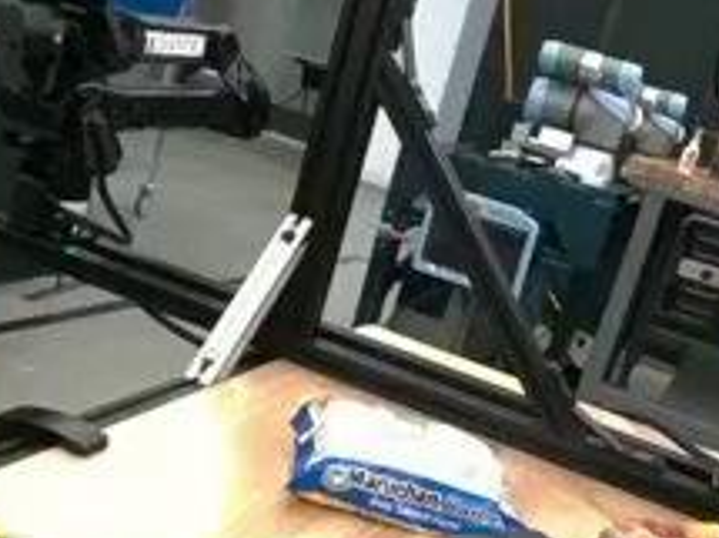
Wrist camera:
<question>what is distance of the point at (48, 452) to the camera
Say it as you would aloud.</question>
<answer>Fifty-five centimetres</answer>
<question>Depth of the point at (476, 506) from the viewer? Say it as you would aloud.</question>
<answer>Fifty-seven centimetres</answer>
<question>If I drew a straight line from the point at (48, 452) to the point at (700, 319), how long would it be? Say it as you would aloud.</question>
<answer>Thirty-eight centimetres</answer>
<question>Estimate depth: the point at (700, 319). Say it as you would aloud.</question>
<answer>Sixty-four centimetres</answer>
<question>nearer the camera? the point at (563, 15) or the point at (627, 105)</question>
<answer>The point at (627, 105)</answer>
